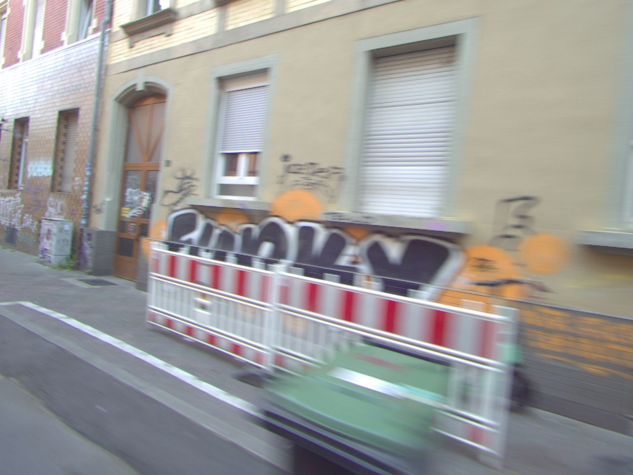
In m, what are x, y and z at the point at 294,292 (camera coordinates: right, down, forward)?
(-0.20, 0.49, 3.59)

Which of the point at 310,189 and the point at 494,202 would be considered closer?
the point at 494,202

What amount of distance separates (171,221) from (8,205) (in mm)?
7982

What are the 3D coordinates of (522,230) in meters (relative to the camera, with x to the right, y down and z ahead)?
(2.11, -0.06, 3.89)

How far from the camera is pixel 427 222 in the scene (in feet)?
14.2

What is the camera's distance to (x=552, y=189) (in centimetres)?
375

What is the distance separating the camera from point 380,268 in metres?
4.78

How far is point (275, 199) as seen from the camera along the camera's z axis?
19.3 feet

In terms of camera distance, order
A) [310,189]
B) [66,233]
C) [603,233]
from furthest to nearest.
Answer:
[66,233], [310,189], [603,233]

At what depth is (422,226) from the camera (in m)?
4.36

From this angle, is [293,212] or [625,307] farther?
[293,212]

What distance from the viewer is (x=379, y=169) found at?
5111mm

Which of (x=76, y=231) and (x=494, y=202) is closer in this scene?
(x=494, y=202)

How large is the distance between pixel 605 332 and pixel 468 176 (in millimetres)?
1939

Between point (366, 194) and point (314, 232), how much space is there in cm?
88

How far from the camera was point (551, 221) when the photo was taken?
374cm

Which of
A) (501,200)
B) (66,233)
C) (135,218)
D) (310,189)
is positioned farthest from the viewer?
(66,233)

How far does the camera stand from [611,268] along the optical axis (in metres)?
3.43

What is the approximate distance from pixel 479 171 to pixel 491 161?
0.16m

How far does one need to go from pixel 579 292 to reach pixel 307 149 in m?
3.70

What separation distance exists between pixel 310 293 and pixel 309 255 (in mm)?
2002

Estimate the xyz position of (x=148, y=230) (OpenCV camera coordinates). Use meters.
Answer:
(-3.43, -0.13, 8.20)

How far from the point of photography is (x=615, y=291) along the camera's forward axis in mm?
3415
